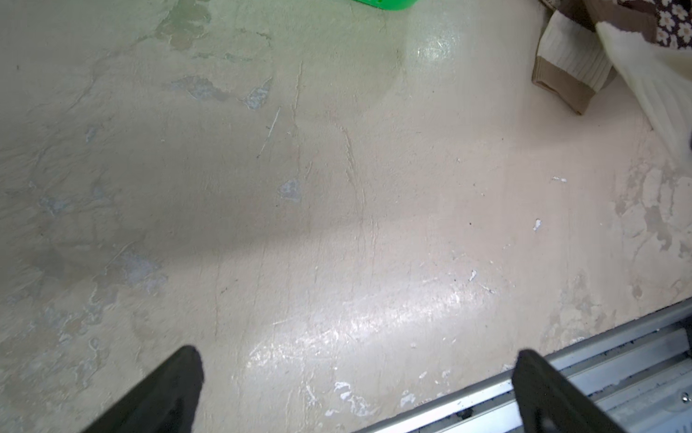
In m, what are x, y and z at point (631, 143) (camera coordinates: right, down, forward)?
(0.298, -0.071, 0.300)

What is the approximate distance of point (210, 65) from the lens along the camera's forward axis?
0.227m

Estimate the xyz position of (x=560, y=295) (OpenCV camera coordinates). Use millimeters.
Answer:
(199, 67, 283)

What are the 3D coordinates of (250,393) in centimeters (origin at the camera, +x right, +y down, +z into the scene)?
(-6.5, 11.3, 23.4)

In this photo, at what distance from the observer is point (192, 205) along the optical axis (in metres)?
0.226

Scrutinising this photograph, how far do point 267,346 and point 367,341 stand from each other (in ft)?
0.238

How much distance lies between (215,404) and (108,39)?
0.243 meters

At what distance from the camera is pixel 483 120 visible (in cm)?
26.7

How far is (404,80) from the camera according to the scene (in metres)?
0.253

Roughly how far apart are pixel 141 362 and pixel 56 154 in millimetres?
137

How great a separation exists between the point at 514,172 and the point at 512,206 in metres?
0.029

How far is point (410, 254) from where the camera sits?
255mm

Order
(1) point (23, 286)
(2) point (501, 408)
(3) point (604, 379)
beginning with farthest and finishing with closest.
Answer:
(3) point (604, 379) > (2) point (501, 408) > (1) point (23, 286)

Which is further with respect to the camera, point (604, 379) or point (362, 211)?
point (604, 379)

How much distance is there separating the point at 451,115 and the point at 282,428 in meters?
0.261

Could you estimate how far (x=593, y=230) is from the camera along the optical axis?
0.290 meters

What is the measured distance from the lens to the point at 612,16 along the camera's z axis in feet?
0.876

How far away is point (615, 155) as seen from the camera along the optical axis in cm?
29.6

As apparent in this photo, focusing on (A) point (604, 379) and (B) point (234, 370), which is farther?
(A) point (604, 379)

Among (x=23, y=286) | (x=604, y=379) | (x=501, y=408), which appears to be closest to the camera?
(x=23, y=286)

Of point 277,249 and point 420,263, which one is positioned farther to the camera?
point 420,263

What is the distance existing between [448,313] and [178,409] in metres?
0.215

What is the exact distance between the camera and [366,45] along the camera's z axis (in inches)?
9.74
